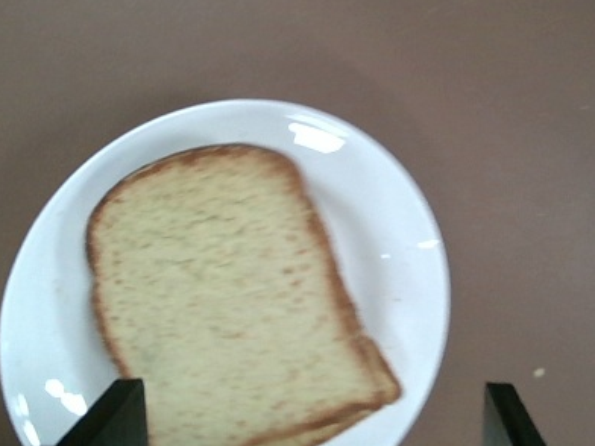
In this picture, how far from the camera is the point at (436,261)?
Roughly 33.6 cm.
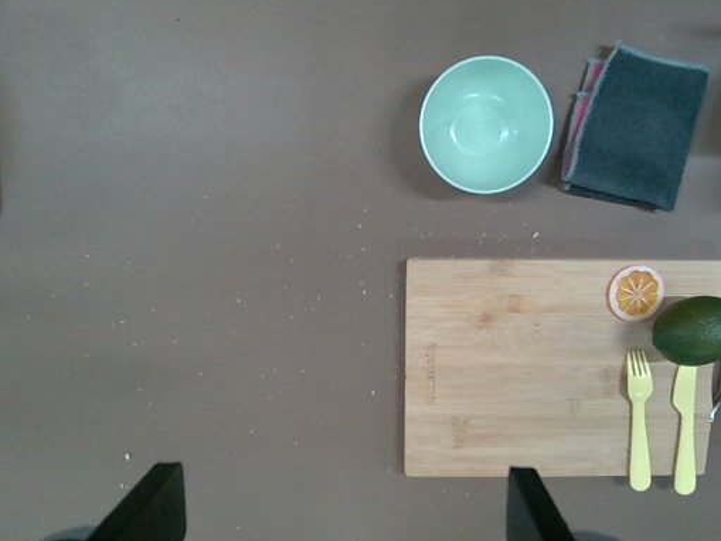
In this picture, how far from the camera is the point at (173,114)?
Roughly 55.1 cm.
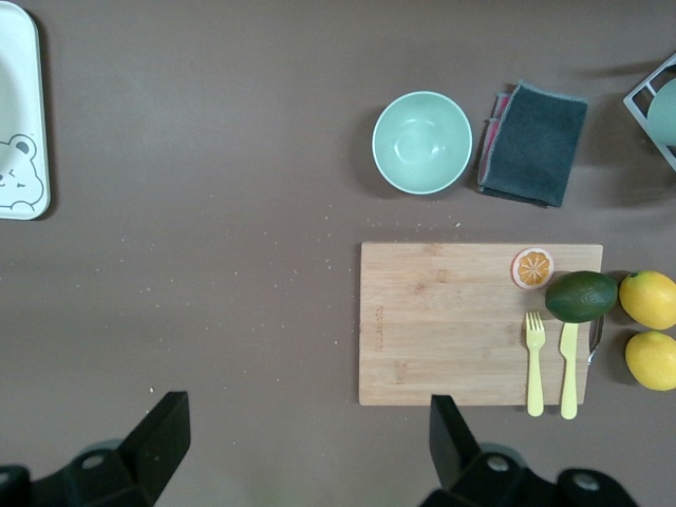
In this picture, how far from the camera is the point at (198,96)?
Roughly 52.8 cm.
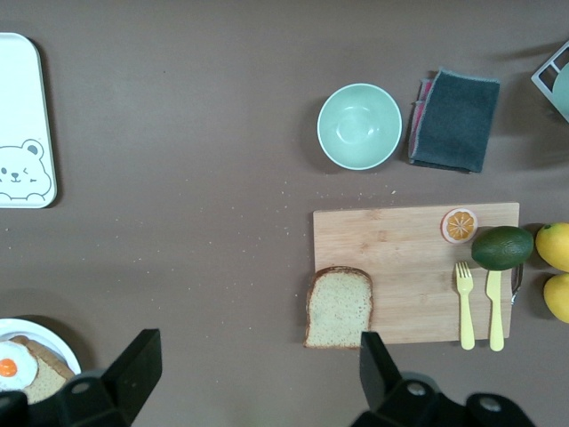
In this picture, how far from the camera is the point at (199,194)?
Roughly 56.5 cm.
